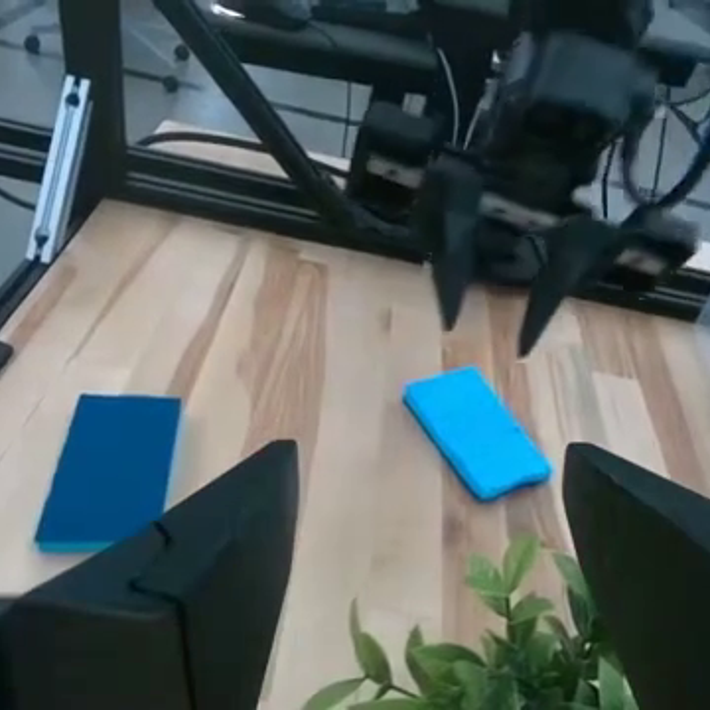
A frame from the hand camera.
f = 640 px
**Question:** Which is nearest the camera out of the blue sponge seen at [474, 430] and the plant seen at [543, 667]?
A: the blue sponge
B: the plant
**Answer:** B

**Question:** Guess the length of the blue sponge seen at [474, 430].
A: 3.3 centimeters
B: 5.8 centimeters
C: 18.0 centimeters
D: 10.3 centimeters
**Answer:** D

